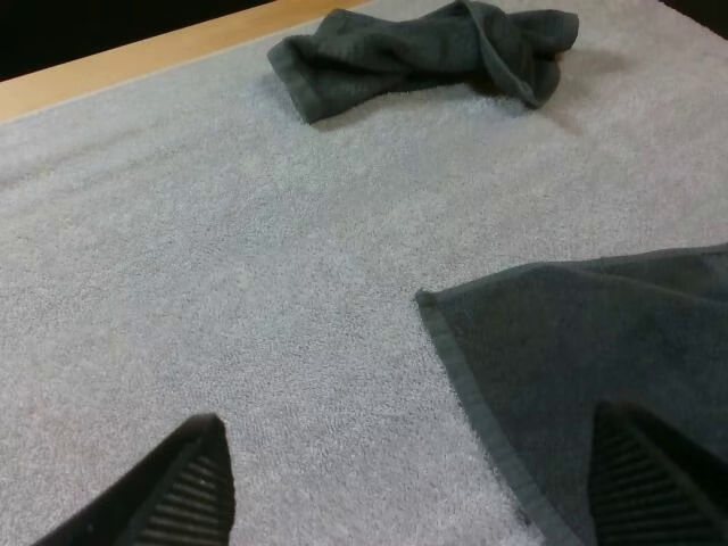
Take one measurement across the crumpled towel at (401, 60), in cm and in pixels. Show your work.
True size ≈ 26.5 cm
Opposite edges: (273, 69), (569, 49)
Size in the image = √((569 − 273)² + (69 − 49)²) = 297 px
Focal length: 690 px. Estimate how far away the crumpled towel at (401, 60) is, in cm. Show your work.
Distance from the camera = focal length × true size / size in the image = 690 × 26.5 / 297 = 61.6 cm
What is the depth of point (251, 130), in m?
0.560
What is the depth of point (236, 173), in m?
0.527
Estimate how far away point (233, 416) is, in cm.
39.7
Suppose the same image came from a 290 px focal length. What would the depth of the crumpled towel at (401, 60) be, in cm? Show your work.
Distance from the camera = focal length × true size / size in the image = 290 × 26.5 / 297 = 25.9 cm
